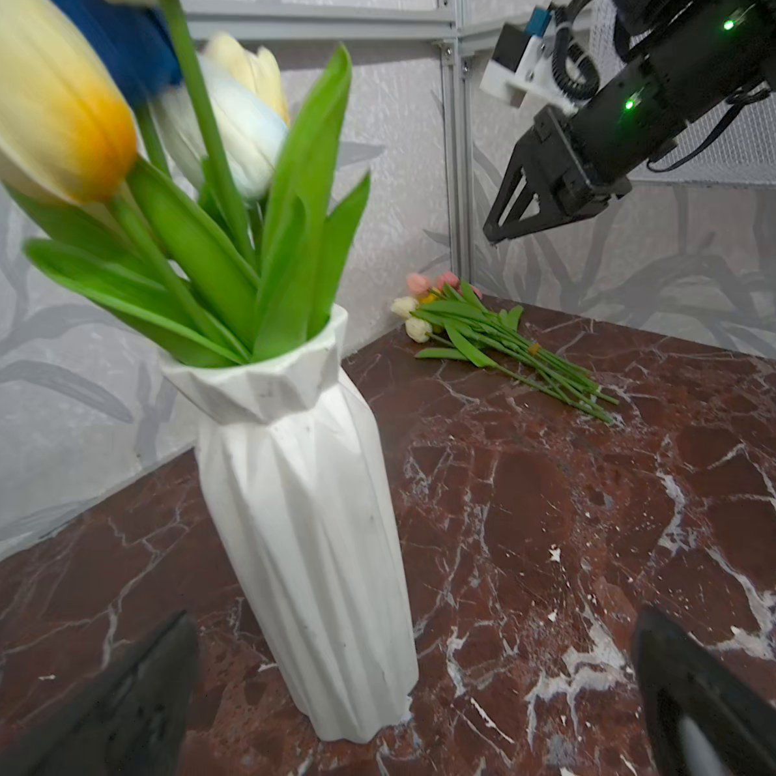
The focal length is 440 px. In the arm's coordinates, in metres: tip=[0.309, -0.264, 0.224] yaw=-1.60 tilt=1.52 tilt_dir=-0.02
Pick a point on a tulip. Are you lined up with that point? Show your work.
Tulip: pixel (14, 68)
Going straight down, the gripper lands: below the image
Error right in the image ≈ -0.066 m
Error up in the image ≈ 0.048 m
Image right, in the arm's axes = (cos(yaw), sin(yaw)) = (cos(-1.60), sin(-1.60)) = (-0.029, -1.000)
Image up, in the arm's axes = (-sin(yaw), cos(yaw)) = (1.000, -0.029)
Move = error right × image right + error up × image up = -0.066 × (-0.029, -1.000) + 0.048 × (1.000, -0.029) = (0.050, 0.065) m
New position = tip + move = (0.309, -0.264) + (0.050, 0.065) = (0.359, -0.199) m
Length of the move = √(0.050² + 0.065²) = 0.082 m
Lined up (within 0.02 m)? 0.082 ≥ 0.02, so no
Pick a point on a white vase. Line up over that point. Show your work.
White vase: pixel (288, 445)
Going straight down, the gripper lands: below the image
Error right in the image ≈ -0.048 m
Error up in the image ≈ 0.081 m
Image right, in the arm's axes = (cos(yaw), sin(yaw)) = (cos(-1.60), sin(-1.60)) = (-0.029, -1.000)
Image up, in the arm's axes = (-sin(yaw), cos(yaw)) = (1.000, -0.029)
Move = error right × image right + error up × image up = -0.048 × (-0.029, -1.000) + 0.081 × (1.000, -0.029) = (0.082, 0.046) m
New position = tip + move = (0.309, -0.264) + (0.082, 0.046) = (0.391, -0.218) m
Length of the move = √(0.082² + 0.046²) = 0.094 m
Lined up already (within 0.02 m)? 0.094 ≥ 0.02, so no
